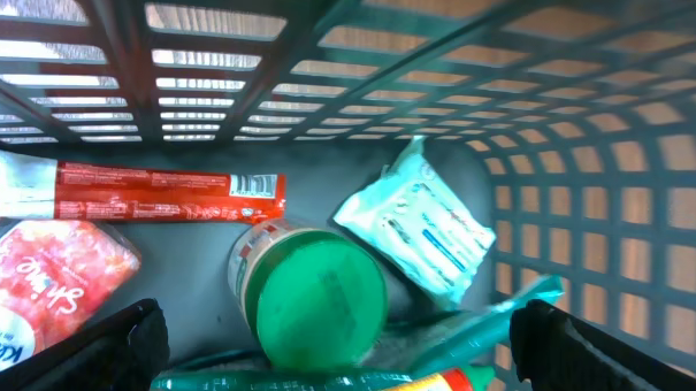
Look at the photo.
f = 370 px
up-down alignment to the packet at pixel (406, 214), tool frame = down by 5.8 cm
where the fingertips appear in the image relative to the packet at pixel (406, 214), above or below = below
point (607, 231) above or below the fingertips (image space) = above
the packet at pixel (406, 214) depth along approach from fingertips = 15.2 cm
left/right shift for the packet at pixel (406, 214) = right by 4.3 cm
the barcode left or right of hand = left
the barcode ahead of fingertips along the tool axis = 13.5 cm
